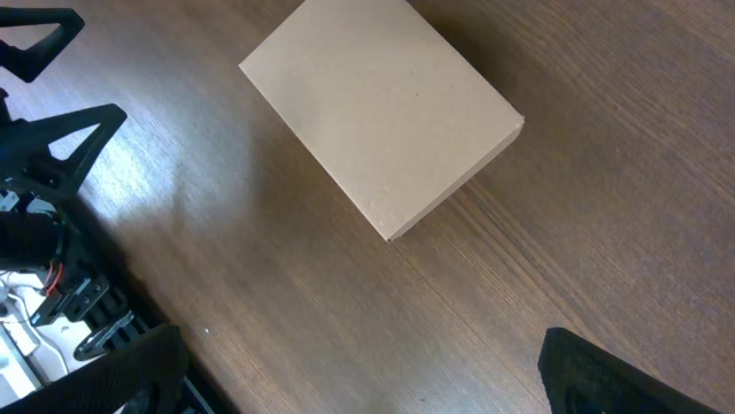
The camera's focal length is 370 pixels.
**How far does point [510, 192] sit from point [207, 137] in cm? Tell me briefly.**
Approximately 34.1 cm.

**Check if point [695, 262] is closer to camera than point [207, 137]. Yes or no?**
Yes

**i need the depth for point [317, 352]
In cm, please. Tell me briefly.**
Estimated at 39.0 cm.

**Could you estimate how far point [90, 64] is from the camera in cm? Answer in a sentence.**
I'd say 47.3 cm.

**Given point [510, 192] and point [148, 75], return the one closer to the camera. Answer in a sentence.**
Point [510, 192] is closest.

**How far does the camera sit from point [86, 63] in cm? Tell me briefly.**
47.5 cm.

